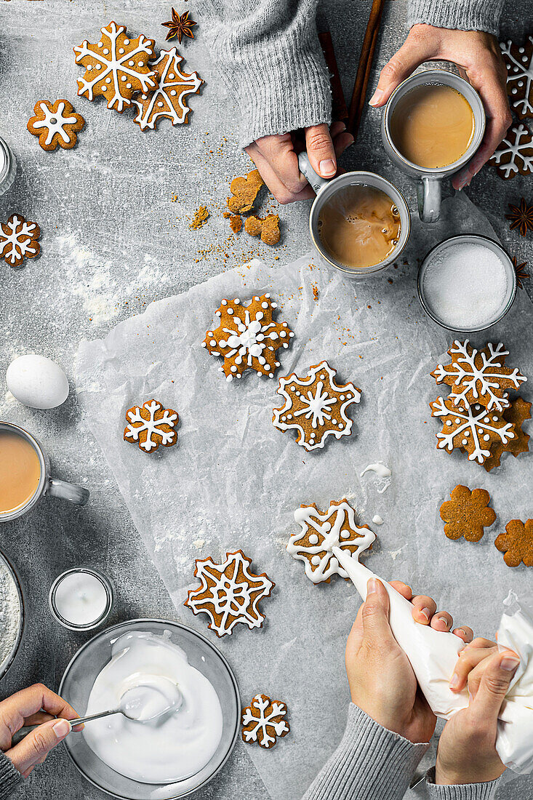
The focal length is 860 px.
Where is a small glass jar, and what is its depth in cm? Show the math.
Location: (81, 598)
Edges: (51, 612), (112, 585)
Size in pixels = √((112 - 51)² + (612 - 585)²) = 67 px
Real size ≈ 5.8 cm
Depth = focal length × real size / size in pixels = 860 × 5.8 / 67 = 74.4 cm
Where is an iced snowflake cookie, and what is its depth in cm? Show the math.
Location: (478, 376)
Edges: (438, 366), (518, 386)
Size in pixels = √((518 - 438)² + (386 - 366)²) = 82 px
Real size ≈ 7.4 cm
Depth = focal length × real size / size in pixels = 860 × 7.4 / 82 = 77.6 cm
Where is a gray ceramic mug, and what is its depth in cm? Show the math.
Location: (440, 172)
Edges: (422, 222), (440, 70)
Size in pixels = √((440 - 422)² + (222 - 70)²) = 153 px
Real size ≈ 12.5 cm
Depth = focal length × real size / size in pixels = 860 × 12.5 / 153 = 70.3 cm
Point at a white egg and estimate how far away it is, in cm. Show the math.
Location: (37, 382)
Edges: (7, 368), (67, 396)
Size in pixels = √((67 - 7)² + (396 - 368)²) = 66 px
Real size ≈ 5.7 cm
Depth = focal length × real size / size in pixels = 860 × 5.7 / 66 = 74.3 cm
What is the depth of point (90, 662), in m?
0.757
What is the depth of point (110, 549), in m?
0.769
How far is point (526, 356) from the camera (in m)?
0.776
